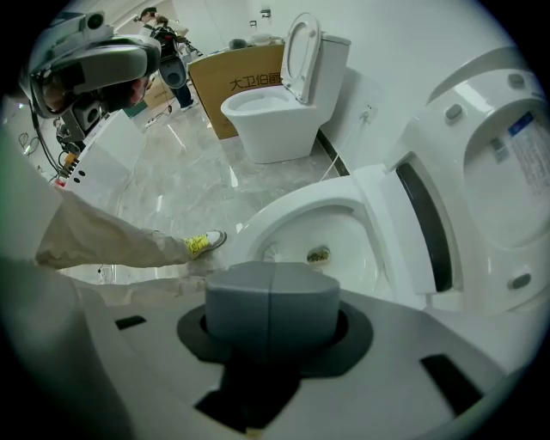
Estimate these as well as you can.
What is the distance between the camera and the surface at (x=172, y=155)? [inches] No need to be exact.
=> The depth is 37 inches.
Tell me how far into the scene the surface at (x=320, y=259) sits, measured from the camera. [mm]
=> 499 millimetres, roughly.
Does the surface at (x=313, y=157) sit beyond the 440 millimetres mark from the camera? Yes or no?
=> yes
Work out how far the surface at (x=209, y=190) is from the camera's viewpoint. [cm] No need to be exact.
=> The camera is 79 centimetres from the surface at (x=209, y=190).
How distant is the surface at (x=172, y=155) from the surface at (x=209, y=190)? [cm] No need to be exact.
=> Around 68 centimetres, point to point.
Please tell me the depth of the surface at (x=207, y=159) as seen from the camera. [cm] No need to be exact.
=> Its depth is about 89 centimetres.
